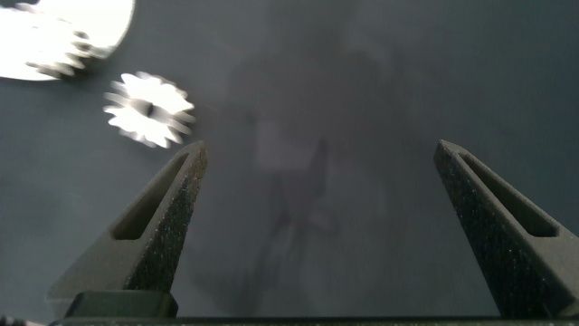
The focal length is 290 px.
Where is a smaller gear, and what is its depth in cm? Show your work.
Pixel: (151, 119)
Edge pixels: (136, 139), (162, 78)
Size in pixels = sqrt((162 - 136)**2 + (139 - 78)**2) = 66 px
Actual size ~ 4.7 cm
Distance from the camera = focal length * actual size / size in pixels = 290 * 4.7 / 66 = 20.7 cm
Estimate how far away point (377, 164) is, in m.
0.279
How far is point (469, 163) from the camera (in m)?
0.108
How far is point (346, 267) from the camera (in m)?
0.292
